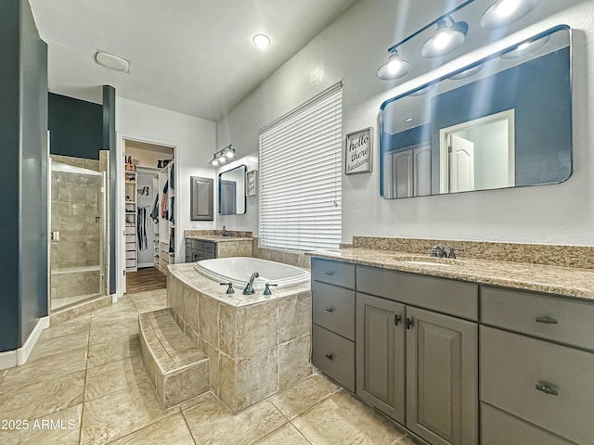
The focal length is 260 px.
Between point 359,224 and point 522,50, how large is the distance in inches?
53.9

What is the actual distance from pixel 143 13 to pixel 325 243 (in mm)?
2646

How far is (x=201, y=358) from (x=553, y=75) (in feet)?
7.97

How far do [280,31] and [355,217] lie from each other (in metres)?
1.95

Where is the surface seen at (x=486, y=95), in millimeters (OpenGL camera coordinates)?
(1039, 694, -1424)

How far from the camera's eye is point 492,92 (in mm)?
1402

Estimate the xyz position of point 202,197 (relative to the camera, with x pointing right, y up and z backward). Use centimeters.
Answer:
(-165, 43, -456)

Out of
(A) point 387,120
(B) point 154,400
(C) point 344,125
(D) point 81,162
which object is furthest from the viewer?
(D) point 81,162

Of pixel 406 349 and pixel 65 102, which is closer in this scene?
pixel 406 349

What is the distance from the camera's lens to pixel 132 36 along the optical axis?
8.55 feet

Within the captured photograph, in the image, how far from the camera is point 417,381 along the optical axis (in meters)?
1.18

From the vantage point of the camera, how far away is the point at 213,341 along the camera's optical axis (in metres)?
1.62

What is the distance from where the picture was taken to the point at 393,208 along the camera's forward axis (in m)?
1.92

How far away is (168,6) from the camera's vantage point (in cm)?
222

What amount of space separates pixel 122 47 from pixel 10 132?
58.3 inches

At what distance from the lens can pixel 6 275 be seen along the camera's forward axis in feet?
6.40

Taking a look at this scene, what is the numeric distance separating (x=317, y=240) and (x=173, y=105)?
10.8ft

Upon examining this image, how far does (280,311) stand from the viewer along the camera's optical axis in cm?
168

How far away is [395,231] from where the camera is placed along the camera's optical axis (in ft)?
6.19

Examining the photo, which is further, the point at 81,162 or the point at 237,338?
the point at 81,162

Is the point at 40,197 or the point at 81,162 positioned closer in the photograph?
the point at 40,197

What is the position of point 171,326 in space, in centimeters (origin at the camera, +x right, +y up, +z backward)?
(-104, -86, -215)

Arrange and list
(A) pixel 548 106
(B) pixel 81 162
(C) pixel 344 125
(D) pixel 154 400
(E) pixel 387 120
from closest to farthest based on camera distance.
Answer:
1. (A) pixel 548 106
2. (D) pixel 154 400
3. (E) pixel 387 120
4. (C) pixel 344 125
5. (B) pixel 81 162
